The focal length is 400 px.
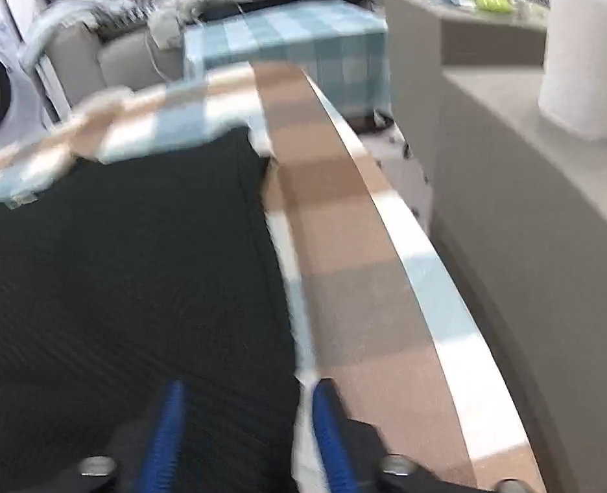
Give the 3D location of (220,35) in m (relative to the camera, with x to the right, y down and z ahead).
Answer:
(-0.239, -0.695, 1.133)

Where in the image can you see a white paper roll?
[595, 54]

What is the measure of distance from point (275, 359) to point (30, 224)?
272mm

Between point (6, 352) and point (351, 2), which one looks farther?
point (351, 2)

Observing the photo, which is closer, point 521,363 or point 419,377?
point 419,377

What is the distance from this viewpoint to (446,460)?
15.4 cm

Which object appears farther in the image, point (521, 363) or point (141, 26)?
point (141, 26)

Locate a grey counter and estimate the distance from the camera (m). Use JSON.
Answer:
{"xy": [552, 262], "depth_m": 0.244}

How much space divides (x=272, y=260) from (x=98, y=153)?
32.3cm

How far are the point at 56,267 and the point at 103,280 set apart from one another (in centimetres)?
5.2

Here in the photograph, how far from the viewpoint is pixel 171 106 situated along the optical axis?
49.4 centimetres

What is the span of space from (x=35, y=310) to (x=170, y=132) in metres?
0.28

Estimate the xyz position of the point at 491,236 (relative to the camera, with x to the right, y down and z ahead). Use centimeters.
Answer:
(17.0, -1.2, 32.6)

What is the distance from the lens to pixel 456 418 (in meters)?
0.17

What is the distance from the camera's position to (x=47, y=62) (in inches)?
55.93

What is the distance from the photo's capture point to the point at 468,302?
39.7 cm

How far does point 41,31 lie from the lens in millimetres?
1267

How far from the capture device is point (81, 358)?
19.8 cm

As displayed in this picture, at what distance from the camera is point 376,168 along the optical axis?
0.32 meters
